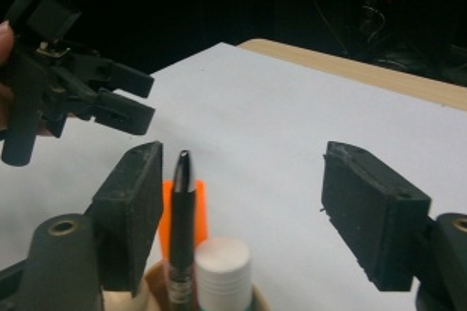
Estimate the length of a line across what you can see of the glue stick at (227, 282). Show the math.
Physical size ≈ 2.5 cm
Opposite edges: (197, 282), (251, 282)
Apparent size = 251 - 197 = 54 px
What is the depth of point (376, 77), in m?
0.489
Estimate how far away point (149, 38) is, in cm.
136.6
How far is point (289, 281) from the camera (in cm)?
24.1
